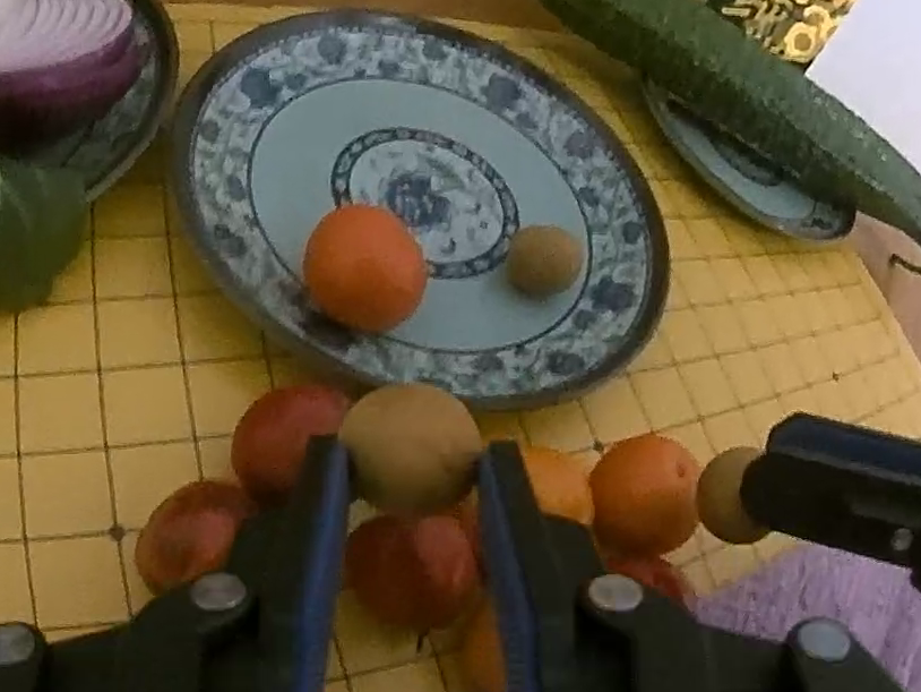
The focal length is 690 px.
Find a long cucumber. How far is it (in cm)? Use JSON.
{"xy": [752, 86], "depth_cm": 29.3}
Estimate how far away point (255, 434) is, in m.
0.15
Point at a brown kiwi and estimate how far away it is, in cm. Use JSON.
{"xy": [544, 258], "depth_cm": 21.6}
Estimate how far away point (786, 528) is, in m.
0.13
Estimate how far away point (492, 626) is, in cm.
14.3
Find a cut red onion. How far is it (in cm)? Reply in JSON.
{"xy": [39, 52], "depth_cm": 16.2}
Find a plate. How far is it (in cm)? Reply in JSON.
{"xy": [752, 178], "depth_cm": 32.6}
